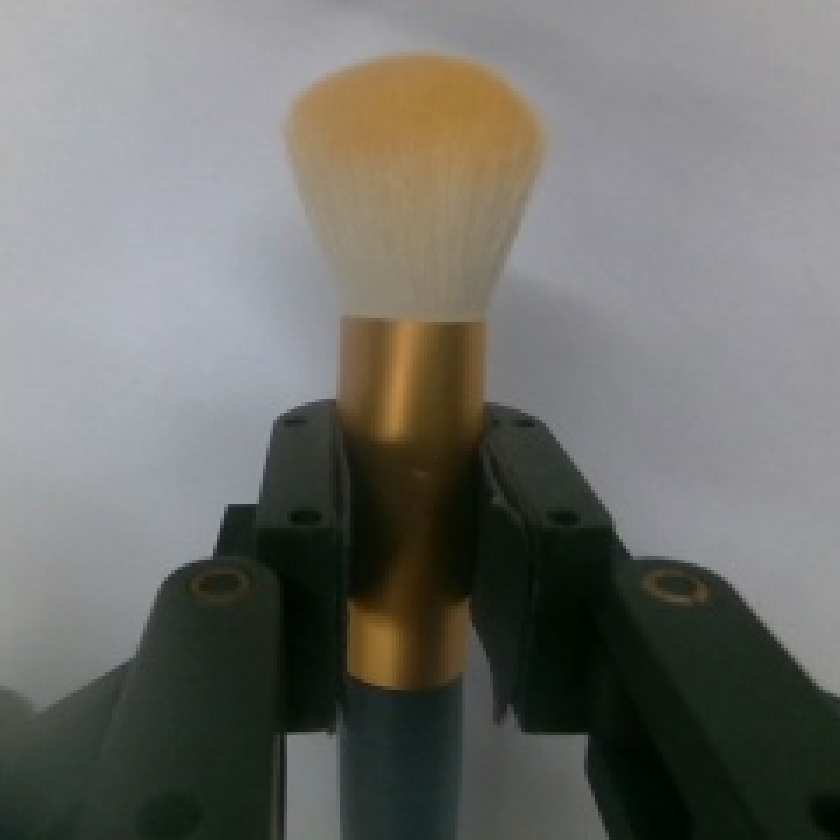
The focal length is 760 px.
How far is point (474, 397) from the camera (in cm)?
8.2
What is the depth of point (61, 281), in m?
0.157
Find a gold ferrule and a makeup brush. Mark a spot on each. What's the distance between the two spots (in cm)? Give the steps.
Gold ferrule: pixel (407, 404), depth ≈ 8.0 cm
Makeup brush: pixel (414, 131), depth ≈ 7.3 cm
Gap in the image plane ≈ 2.6 cm
Depth gap = 8.0 - 7.3 = 0.7 cm
Total distance = √(gap in the image plane² + depth gap²) = √(2.6² + 0.7²) = 2.7 cm
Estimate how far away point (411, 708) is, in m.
0.088
